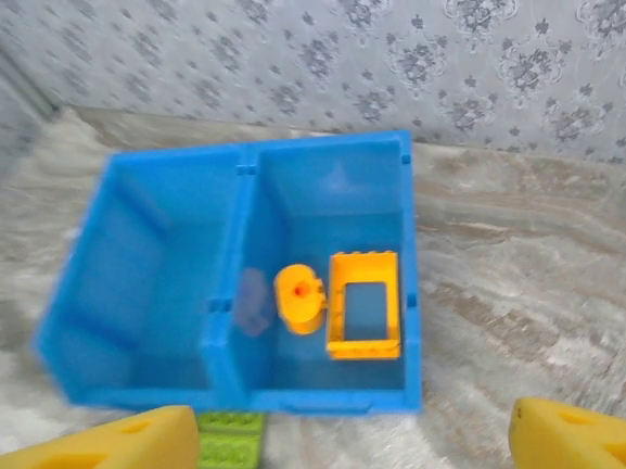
<question>Looking at the blue plastic bin at (163, 317), how wide is it in mm? Answer in a sentence.</question>
<answer>The blue plastic bin at (163, 317) measures 299 mm across.</answer>
